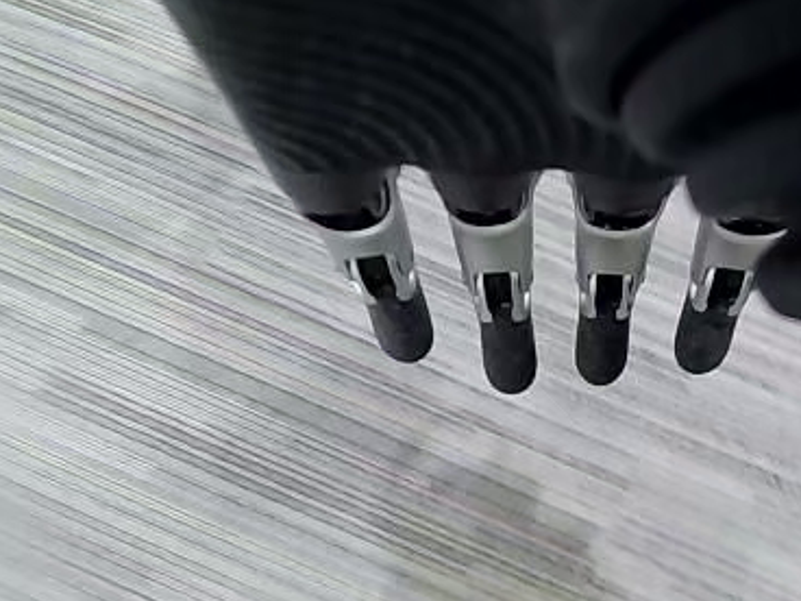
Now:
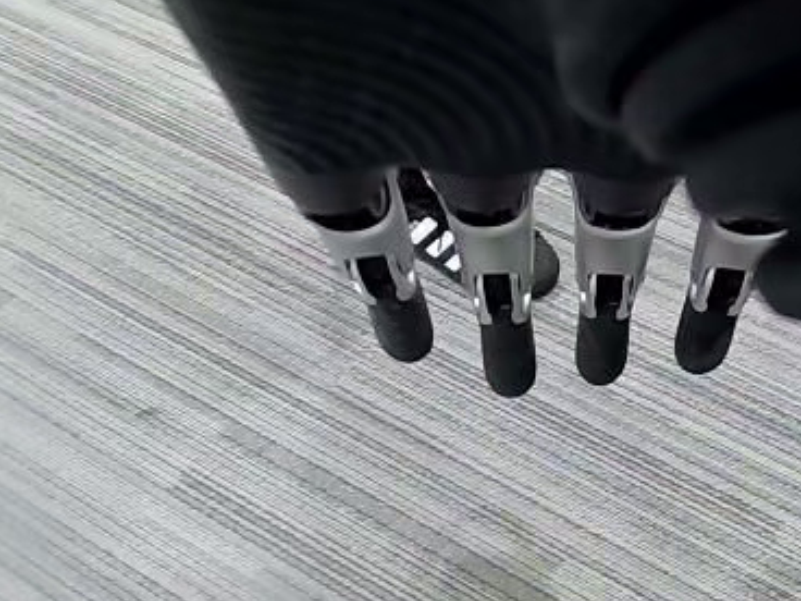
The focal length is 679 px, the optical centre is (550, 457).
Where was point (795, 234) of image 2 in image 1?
on the gripper
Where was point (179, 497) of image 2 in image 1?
[49, 401]
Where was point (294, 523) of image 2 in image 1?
[182, 418]
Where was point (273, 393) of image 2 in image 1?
[134, 276]
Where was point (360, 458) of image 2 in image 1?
[243, 342]
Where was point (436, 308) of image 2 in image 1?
hidden
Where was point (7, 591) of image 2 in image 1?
out of view
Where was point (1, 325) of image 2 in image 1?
out of view
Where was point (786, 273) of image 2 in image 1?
on the gripper
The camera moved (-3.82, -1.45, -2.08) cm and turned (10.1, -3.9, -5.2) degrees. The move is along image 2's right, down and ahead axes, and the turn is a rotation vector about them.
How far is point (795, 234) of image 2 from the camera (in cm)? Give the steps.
In image 1: it moves with the camera, so can't triangulate
Depth by eye ≈ 6.8 cm
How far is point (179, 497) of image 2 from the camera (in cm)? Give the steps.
In image 1: (49, 401)
Lens distortion: small
Corrected for the turn = (49, 401) rotated by (-10.1, 3.9, 5.2) degrees = (120, 480)
Disparity in x = 120 - 179 = -59 px
Pixels from centre = 120 - 550 = -430 px
Depth = (focal length * move right - pixels from centre * move ahead) / disparity = (679 * (-3.82) - (-430) * (-2.08)) / (-59) = (-2593.78 - 894.4) / (-59) = -3488.18 / (-59) = 59.1 cm
